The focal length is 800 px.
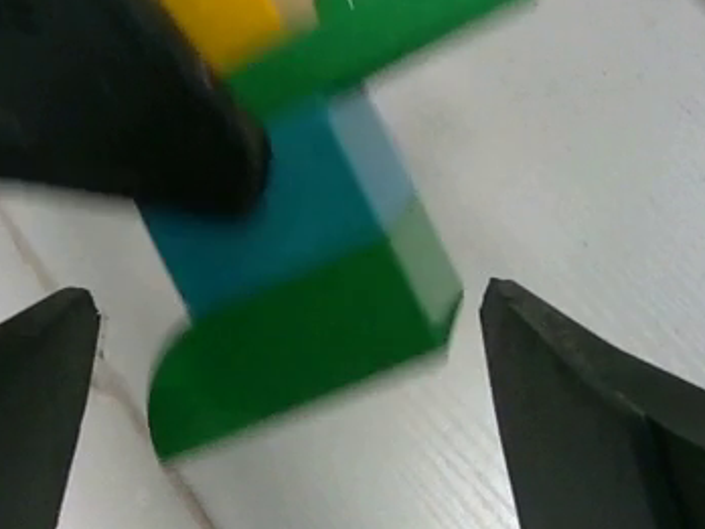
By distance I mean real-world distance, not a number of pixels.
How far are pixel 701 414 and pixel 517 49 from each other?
6.59 inches

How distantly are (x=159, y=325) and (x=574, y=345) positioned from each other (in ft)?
0.638

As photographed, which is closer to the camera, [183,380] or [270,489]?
[183,380]

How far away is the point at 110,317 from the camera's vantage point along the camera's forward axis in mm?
286

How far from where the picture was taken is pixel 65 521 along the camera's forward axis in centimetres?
29.2

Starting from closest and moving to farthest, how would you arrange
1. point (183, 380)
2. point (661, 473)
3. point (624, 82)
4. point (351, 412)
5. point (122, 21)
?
1. point (661, 473)
2. point (122, 21)
3. point (183, 380)
4. point (624, 82)
5. point (351, 412)

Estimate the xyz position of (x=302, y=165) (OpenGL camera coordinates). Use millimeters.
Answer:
(-7, 13, -105)

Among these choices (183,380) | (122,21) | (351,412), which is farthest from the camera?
(351,412)

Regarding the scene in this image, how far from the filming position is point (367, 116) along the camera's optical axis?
4.52 inches

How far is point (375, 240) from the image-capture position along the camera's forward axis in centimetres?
10.6

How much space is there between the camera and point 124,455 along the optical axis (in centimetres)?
28.3

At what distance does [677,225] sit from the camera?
222 millimetres

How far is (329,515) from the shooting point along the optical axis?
0.852 ft

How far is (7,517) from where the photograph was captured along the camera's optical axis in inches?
4.24

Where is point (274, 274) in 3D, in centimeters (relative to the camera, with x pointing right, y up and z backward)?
(-1.1, -0.1, -11.0)

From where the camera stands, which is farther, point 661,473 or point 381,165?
point 381,165

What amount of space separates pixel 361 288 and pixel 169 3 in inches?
1.81

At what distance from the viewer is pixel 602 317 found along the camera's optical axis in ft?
0.753

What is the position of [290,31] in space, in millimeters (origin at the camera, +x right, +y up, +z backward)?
(-8, 30, -101)

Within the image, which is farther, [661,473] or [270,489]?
[270,489]

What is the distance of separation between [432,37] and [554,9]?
0.489 feet

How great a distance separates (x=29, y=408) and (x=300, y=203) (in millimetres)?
50

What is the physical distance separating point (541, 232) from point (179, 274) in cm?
14.5
